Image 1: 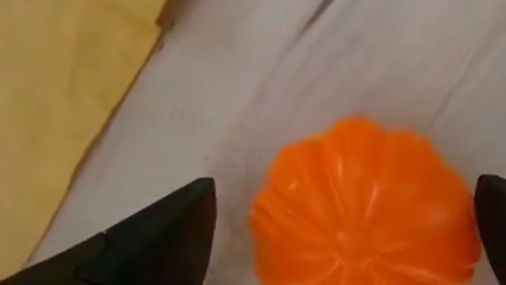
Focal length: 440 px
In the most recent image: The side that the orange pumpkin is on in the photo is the right.
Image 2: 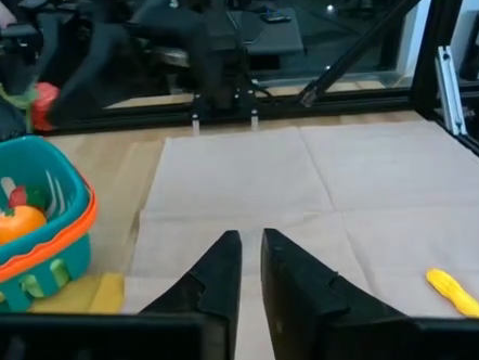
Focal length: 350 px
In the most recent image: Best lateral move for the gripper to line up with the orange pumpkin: left.
